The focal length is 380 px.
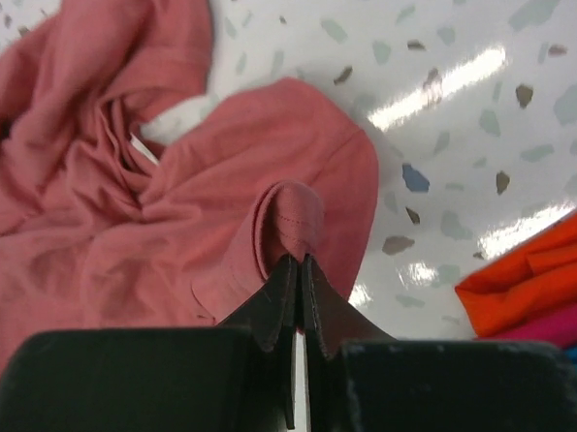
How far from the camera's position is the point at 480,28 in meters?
0.205

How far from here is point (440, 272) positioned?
0.239 meters

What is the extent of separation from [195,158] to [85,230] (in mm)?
112

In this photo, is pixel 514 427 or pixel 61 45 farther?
pixel 61 45

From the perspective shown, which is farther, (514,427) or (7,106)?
(7,106)

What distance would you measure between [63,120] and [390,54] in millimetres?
240

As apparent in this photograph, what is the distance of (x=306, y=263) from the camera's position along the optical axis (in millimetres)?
132

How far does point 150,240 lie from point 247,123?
11.5cm

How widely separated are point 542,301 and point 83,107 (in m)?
0.333

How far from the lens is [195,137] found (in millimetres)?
257

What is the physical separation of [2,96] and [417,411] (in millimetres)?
382

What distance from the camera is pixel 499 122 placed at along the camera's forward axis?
0.210 m

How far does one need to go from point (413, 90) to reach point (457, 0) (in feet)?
0.170

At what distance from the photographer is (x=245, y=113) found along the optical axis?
9.72 inches

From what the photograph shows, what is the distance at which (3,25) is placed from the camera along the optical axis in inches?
13.00

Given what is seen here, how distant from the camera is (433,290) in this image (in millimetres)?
243

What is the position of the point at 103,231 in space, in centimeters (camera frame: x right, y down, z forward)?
(-13.8, 1.2, 28.8)

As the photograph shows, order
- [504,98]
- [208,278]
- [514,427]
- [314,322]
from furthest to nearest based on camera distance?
[208,278]
[504,98]
[314,322]
[514,427]

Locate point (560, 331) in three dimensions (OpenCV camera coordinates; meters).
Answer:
(0.135, 0.058, 0.182)

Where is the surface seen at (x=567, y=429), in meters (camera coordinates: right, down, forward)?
(0.021, 0.016, 0.028)

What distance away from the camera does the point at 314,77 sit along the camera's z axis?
0.244 meters

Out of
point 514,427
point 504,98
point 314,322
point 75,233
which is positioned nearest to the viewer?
point 514,427

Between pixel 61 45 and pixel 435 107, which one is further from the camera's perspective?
pixel 61 45
